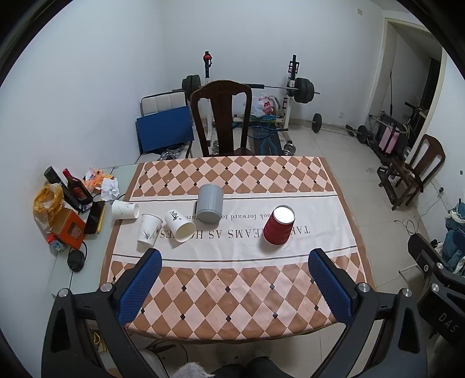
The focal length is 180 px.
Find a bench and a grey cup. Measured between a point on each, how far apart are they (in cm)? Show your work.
Bench: at (293, 93), depth ≈ 159.9 cm
Grey cup: at (209, 208), depth ≈ 46.8 cm
Offset across the image ≈ 135.0 cm
Depth offset = 159.9 - 46.8 = 113.1 cm
Distance = sqrt(offset across the image^2 + depth offset^2) = sqrt(135.0^2 + 113.1^2) = 176.1 cm
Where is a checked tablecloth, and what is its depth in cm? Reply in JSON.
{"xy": [232, 285], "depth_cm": 39.5}
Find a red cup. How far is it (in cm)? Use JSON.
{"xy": [278, 225], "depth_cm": 40.4}
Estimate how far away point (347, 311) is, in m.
0.056
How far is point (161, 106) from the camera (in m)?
1.123
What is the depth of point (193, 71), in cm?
162.4
